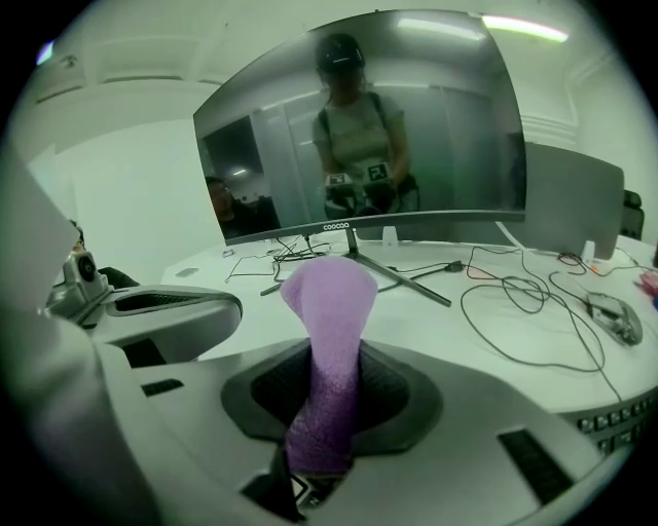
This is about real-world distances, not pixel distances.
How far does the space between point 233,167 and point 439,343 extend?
1.442 ft

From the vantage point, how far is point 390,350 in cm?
7.8

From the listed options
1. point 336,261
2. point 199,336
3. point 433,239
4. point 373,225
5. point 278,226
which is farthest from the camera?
point 433,239

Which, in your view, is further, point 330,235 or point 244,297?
point 330,235

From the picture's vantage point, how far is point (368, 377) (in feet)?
0.249

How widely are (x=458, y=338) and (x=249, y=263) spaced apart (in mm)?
594

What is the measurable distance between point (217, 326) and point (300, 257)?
397mm

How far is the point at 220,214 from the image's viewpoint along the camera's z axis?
1.055ft

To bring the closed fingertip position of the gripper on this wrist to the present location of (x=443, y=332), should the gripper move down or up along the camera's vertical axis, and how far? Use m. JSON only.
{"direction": "down", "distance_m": 0.026}

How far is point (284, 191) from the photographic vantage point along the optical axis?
25.1 centimetres

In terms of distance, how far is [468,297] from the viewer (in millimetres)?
178

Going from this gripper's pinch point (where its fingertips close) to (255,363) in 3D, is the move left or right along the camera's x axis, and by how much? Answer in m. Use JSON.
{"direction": "left", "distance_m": 0.028}

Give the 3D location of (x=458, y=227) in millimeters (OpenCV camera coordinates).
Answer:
(309, -88, 315)

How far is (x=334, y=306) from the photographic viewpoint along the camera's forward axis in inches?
3.84

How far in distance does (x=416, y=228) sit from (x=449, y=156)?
0.239 meters

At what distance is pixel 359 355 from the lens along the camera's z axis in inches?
3.38

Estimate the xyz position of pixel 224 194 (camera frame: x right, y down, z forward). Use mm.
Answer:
(-243, -156, 293)

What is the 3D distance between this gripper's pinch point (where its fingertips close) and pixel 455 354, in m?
0.137

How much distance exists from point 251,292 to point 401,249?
1.248 feet

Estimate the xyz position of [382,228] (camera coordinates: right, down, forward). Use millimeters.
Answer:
(146, -100, 428)

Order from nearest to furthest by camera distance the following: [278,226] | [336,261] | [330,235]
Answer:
[336,261], [278,226], [330,235]

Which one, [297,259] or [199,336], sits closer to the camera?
[199,336]

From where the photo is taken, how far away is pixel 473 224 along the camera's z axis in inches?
11.30

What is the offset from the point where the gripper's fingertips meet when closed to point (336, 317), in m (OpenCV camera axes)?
(0.010, -0.019, -0.012)

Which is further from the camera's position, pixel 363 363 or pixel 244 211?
pixel 244 211

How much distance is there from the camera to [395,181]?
194 mm

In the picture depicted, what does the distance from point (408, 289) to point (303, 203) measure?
222 mm
